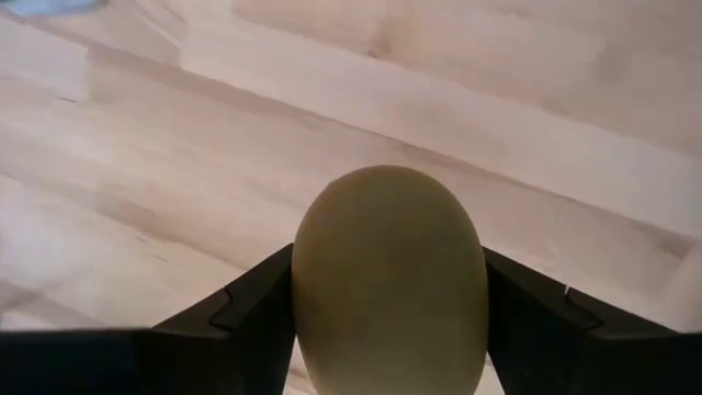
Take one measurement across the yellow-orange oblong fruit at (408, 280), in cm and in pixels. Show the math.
Actual size ≈ 4.5 cm
Edge pixels: (293, 280), (486, 280)
Size in the image = 486 − 293 = 193 px
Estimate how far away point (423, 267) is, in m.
0.08
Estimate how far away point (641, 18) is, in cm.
19.9
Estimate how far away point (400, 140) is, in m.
0.24
